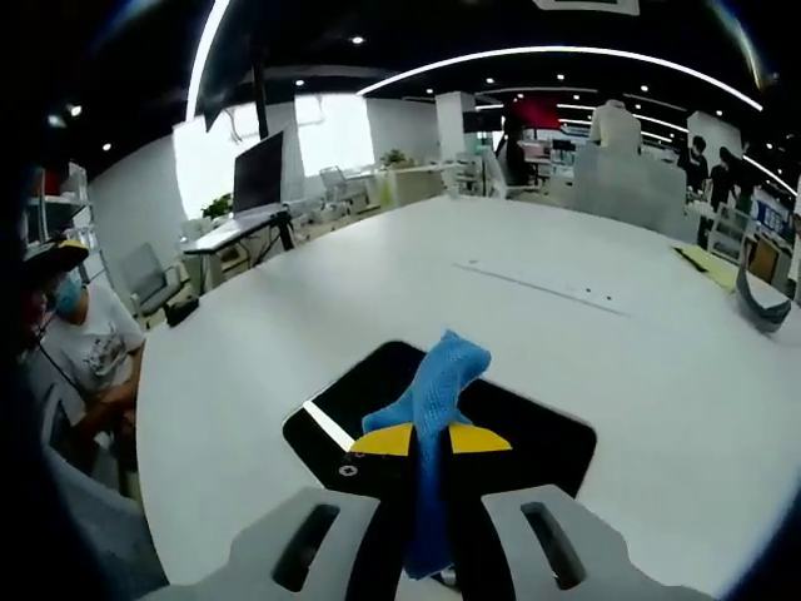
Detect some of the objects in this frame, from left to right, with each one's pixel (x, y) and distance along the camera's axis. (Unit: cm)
- green potted plant: [222, 205]; 200.1 cm
- white desk: [243, 224]; 61.8 cm
- black computer monitor: [258, 169]; 63.9 cm
- gray office chair: [338, 189]; 370.3 cm
- white desk: [387, 188]; 368.9 cm
- green potted plant: [393, 159]; 377.4 cm
- black computer monitor: [474, 122]; 304.4 cm

